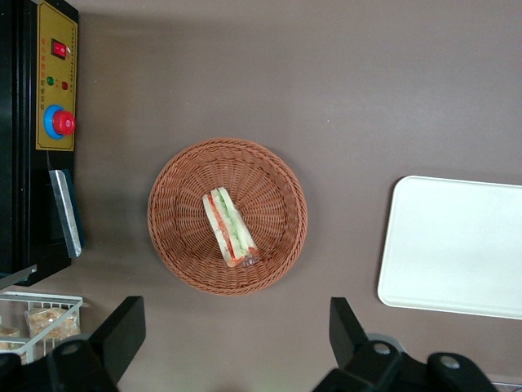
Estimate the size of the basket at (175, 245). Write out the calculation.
Real size ≈ 29.0 cm
Edges: (148, 216), (307, 216)
Apparent size = 307 - 148 = 159 px
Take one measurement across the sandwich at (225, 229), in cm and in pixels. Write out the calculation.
Real size ≈ 5.3 cm
Edges: (215, 235), (243, 221)
Apparent size = sqrt((243 - 215)^2 + (235 - 221)^2) = 31 px
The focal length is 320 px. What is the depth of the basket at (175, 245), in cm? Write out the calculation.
Distance = focal length * real size / apparent size = 320 * 29.0 / 159 = 58.4 cm
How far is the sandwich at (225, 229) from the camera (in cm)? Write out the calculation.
Distance = focal length * real size / apparent size = 320 * 5.3 / 31 = 54.7 cm
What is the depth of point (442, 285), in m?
0.627
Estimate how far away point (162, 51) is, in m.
0.585
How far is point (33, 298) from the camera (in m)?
0.662
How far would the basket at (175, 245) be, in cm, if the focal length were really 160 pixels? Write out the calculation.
Distance = focal length * real size / apparent size = 160 * 29.0 / 159 = 29.2 cm
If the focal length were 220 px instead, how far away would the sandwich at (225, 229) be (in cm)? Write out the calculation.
Distance = focal length * real size / apparent size = 220 * 5.3 / 31 = 37.6 cm
